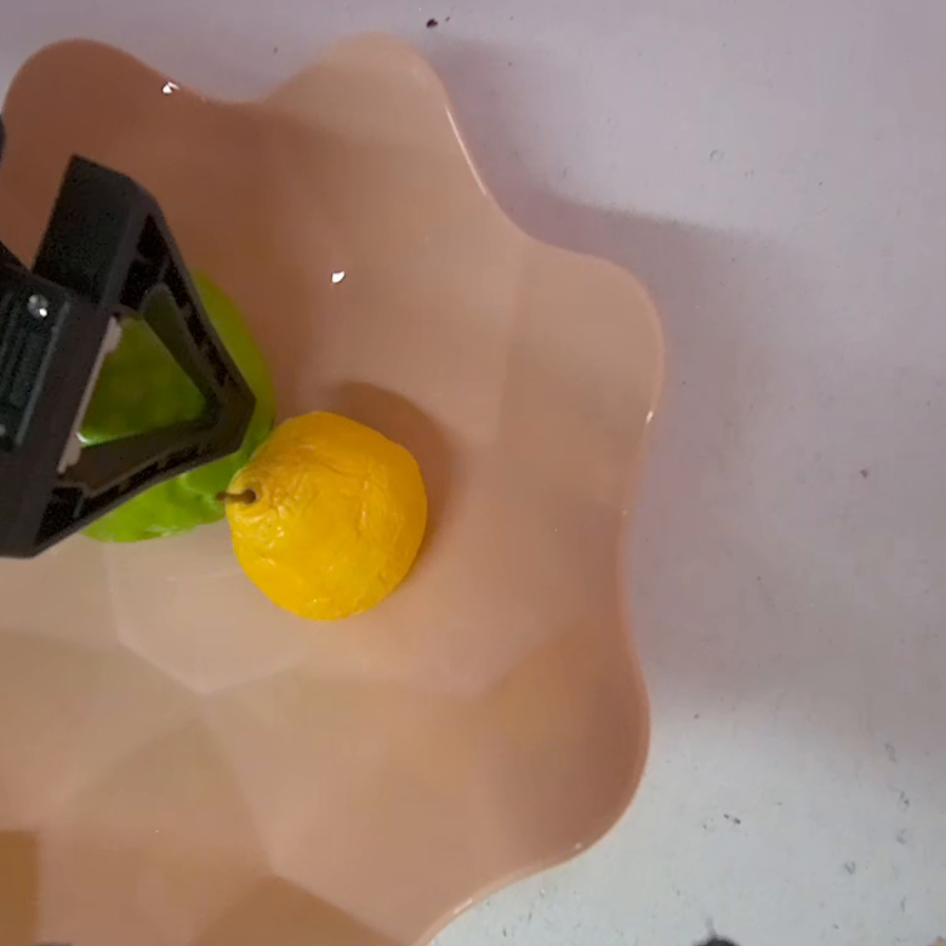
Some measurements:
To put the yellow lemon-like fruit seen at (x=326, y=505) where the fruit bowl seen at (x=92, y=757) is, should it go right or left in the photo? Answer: Left.
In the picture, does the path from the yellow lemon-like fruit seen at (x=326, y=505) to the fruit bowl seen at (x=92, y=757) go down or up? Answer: Down.
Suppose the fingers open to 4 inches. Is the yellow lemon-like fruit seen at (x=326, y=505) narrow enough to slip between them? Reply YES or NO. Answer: YES.
